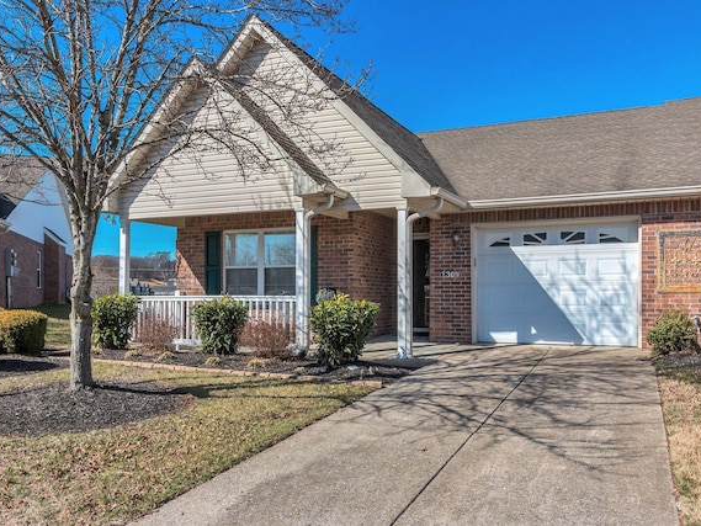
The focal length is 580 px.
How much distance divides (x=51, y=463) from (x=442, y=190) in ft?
23.0

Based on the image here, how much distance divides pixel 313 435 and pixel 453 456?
1.39 meters

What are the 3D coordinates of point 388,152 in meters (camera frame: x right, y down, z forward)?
(0.65, -1.89, 9.87)

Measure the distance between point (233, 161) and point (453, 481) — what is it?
7.94 m

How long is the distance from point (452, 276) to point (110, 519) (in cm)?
921

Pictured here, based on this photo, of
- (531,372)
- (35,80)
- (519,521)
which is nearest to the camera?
(519,521)

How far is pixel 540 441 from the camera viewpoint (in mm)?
5271

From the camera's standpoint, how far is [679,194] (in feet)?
32.4

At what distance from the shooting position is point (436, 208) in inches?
394

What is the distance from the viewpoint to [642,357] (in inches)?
376

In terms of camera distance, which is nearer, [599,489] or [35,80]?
[599,489]

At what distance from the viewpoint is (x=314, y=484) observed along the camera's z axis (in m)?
4.32

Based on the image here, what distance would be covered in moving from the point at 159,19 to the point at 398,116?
9541 millimetres

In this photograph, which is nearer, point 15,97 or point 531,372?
point 15,97

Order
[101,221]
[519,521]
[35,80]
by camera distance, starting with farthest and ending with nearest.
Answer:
[101,221] > [35,80] > [519,521]

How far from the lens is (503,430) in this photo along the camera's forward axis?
221 inches

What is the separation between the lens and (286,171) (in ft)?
33.6

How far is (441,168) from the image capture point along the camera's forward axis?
13.2 m

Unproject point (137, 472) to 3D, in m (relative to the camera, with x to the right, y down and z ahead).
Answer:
(-1.67, 1.64, 4.48)

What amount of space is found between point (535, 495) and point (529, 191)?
7.97 m

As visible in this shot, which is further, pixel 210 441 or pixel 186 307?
pixel 186 307

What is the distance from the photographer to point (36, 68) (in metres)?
6.45

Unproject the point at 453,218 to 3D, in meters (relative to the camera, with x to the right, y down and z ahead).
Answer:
(2.14, -0.92, 11.99)
